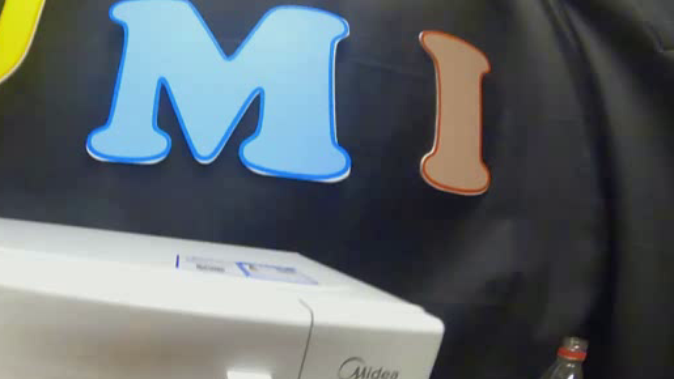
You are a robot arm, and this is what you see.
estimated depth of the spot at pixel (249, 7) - 55.9 centimetres.
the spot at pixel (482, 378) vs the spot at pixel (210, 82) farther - The spot at pixel (482, 378).
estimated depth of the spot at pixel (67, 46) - 46.8 centimetres.
